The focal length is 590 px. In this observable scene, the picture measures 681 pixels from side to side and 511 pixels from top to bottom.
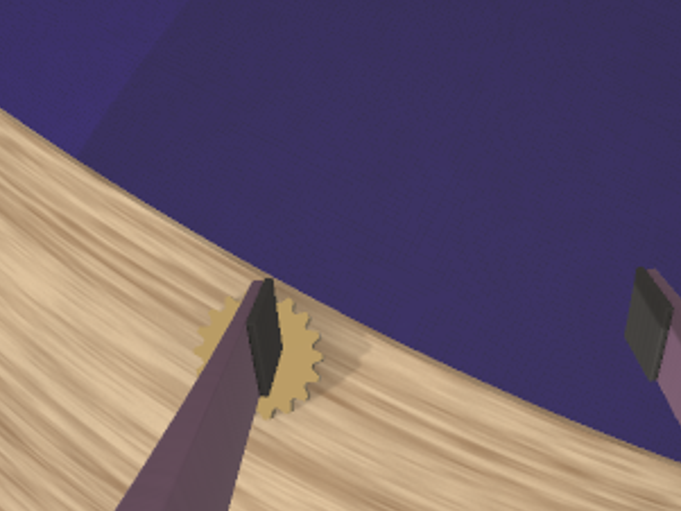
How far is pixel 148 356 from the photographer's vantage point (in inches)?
7.33

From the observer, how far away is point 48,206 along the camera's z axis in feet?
0.656

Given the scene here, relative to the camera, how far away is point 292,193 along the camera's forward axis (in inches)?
39.43

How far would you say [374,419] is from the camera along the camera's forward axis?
0.177 metres

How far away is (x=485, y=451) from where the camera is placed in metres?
0.172

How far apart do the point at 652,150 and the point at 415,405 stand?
0.996 meters

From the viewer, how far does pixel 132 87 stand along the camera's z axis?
107.1cm

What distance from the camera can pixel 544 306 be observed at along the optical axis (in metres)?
0.929

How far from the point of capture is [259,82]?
3.455 ft

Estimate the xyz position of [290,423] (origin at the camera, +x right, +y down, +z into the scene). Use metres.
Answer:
(-0.016, 0.052, 0.179)

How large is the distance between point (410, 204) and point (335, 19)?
0.402 meters

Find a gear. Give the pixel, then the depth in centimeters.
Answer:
(292, 358), 17.6 centimeters

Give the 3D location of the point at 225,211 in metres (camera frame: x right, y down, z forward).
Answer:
(-0.199, -0.073, 1.003)
